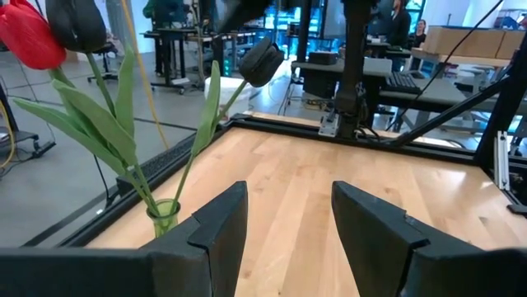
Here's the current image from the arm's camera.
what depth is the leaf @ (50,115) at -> About 20.9 cm
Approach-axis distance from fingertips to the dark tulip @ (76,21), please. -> About 12.7 cm
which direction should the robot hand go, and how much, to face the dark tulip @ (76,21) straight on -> 15.6 cm to the left, 8.0 cm up
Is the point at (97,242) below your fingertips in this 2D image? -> Yes
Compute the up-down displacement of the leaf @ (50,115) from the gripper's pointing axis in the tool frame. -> 1.1 cm up
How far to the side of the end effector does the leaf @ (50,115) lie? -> 18.1 cm to the left
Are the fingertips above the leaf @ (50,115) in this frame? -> No
